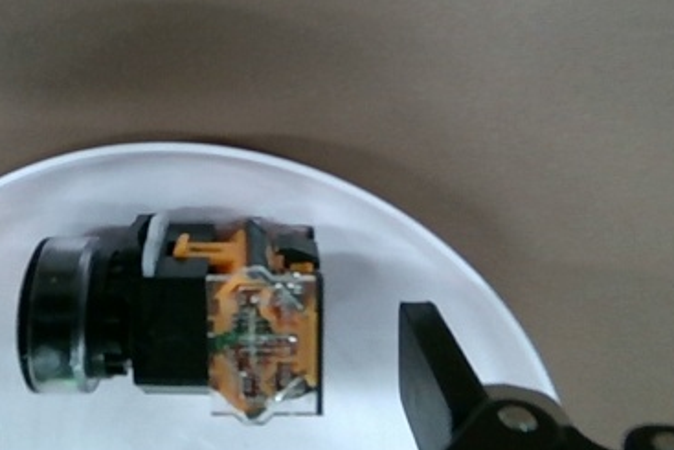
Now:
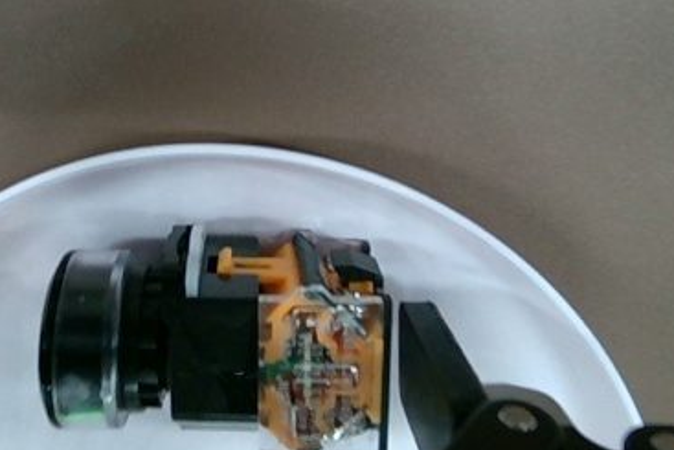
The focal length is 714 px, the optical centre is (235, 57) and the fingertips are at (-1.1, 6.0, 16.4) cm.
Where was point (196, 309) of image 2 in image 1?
[153, 287]
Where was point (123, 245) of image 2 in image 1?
[94, 232]
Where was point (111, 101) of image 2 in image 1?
[84, 104]
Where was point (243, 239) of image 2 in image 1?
[201, 226]
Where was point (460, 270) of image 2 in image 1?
[391, 253]
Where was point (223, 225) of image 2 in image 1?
[183, 213]
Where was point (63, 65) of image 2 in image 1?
[40, 70]
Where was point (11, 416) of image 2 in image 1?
out of view
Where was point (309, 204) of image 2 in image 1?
[262, 195]
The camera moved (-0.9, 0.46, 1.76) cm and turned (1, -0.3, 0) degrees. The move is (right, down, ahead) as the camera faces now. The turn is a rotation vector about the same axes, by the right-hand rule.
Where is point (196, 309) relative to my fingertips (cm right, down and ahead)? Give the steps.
Same point in image 1: (153, 287)
Lens distortion: small
Corrected for the turn = (153, 287) rotated by (-1, 0.3, 0) degrees = (156, 301)
Shift in x = 156 - 196 = -40 px
Pixels from centre = 156 - 235 = -79 px
Depth = (focal length × move right - pixels from centre × move ahead) / shift = (714 × (-0.9) - (-79) × 1.76) / (-40) = (-642.6 - (-139.04)) / (-40) = -503.56 / (-40) = 12.6 cm
Right of the camera = (x - centre x) × depth / focal length = (196 - 235) × 12.6 / 714 = -0.7 cm
Down from the camera = (y - centre y) × depth / focal length = (309 - 57) × 12.6 / 714 = 4.4 cm
From the fingertips = (right, down, depth) - fingertips = (-0.7, 4.4, 12.6) - (-1.1, 6.0, 16.4) = (0.4, -1.6, -3.8) cm
If I closed now, would that point be between the fingertips? no
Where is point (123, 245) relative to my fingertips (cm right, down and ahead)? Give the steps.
Same point in image 1: (94, 232)
Lens distortion: small
Corrected for the turn = (94, 232) rotated by (-1, 0.3, 0) degrees = (97, 245)
Shift in x = 97 - 123 = -26 px
Pixels from centre = 97 - 235 = -138 px
Depth = (focal length × move right - pixels from centre × move ahead) / shift = (714 × (-0.9) - (-138) × 1.76) / (-26) = (-642.6 - (-242.88)) / (-26) = -399.72 / (-26) = 15.4 cm
Right of the camera = (x - centre x) × depth / focal length = (123 - 235) × 15.4 / 714 = -2.4 cm
Down from the camera = (y - centre y) × depth / focal length = (245 - 57) × 15.4 / 714 = 4.1 cm
From the fingertips = (right, down, depth) - fingertips = (-2.4, 4.1, 15.4) - (-1.1, 6.0, 16.4) = (-1.3, -1.9, -1.0) cm
If I closed now, would that point be between the fingertips? no
